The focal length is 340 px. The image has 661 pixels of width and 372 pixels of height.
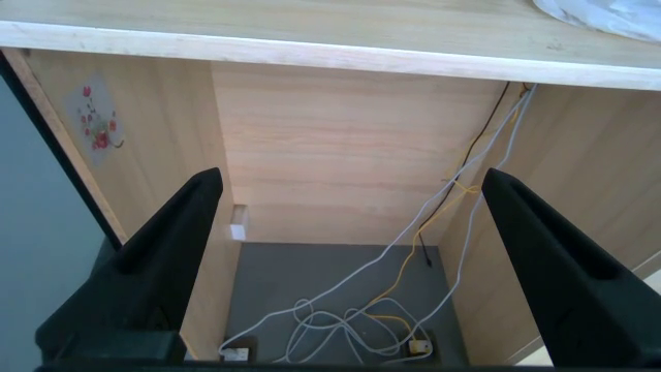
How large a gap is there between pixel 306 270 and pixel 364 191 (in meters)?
0.341

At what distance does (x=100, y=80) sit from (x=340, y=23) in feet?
0.848

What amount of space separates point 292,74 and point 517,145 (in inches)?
22.22

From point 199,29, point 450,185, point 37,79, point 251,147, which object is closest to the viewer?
point 199,29

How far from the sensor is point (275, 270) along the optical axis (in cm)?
117.8

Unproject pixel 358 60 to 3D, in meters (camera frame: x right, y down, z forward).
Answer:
(0.017, -0.097, 0.243)

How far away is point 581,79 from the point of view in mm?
265

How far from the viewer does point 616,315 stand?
0.069 m

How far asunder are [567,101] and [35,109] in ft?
2.763

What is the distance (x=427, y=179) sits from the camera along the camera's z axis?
105.0cm

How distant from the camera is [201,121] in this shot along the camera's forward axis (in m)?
0.717

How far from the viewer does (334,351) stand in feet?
3.419

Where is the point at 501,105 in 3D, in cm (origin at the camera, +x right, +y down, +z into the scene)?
(40.8, -22.9, 85.9)

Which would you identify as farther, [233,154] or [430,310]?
[430,310]

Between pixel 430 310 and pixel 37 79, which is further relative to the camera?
pixel 430 310

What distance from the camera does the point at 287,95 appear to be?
820 mm

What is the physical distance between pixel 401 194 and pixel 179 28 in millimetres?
919

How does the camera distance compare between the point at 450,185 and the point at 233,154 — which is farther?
the point at 450,185

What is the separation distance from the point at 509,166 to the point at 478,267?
309 millimetres

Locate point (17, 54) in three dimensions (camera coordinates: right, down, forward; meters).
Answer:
(-0.230, -0.106, 0.252)

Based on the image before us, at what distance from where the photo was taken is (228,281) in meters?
1.050

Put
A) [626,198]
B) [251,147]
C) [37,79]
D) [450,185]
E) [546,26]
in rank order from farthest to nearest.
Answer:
[450,185]
[251,147]
[626,198]
[546,26]
[37,79]

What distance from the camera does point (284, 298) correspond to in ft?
3.683
